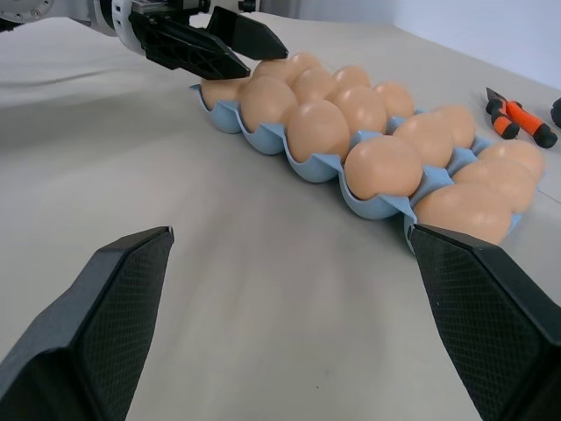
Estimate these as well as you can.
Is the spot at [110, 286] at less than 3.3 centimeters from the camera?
No.
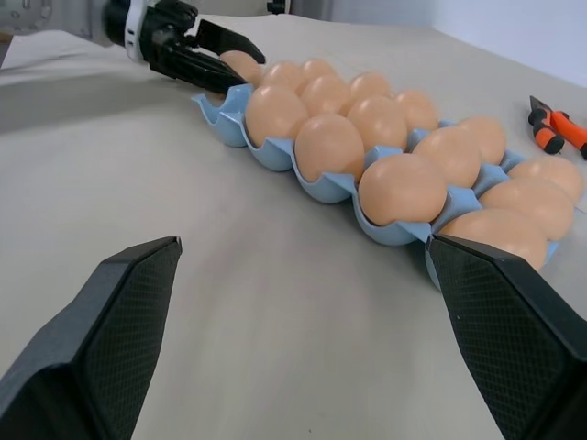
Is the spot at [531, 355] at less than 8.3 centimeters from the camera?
Yes.
